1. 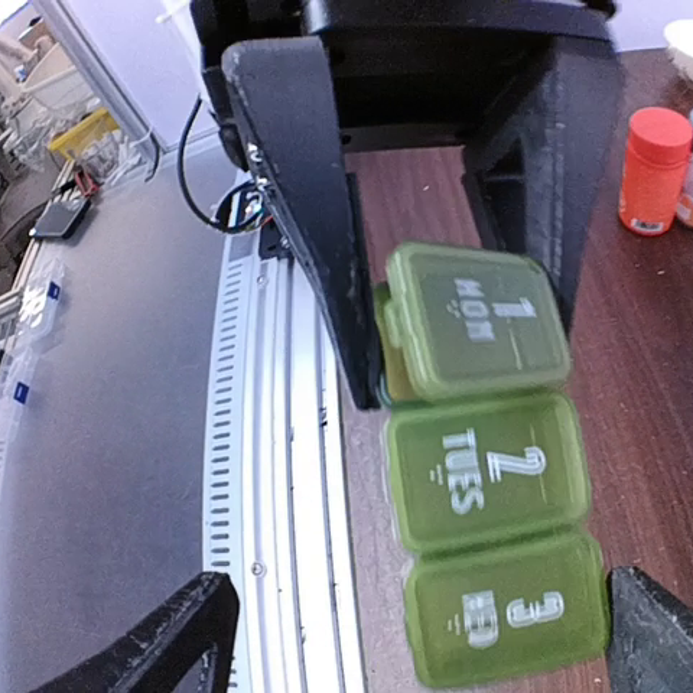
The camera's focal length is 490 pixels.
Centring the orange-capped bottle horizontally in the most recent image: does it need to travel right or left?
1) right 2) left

2

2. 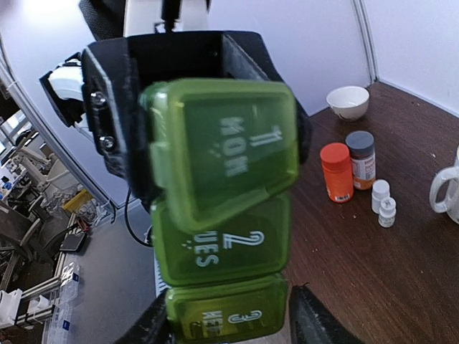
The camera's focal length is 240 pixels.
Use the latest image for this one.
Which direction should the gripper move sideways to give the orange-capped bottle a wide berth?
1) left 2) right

1

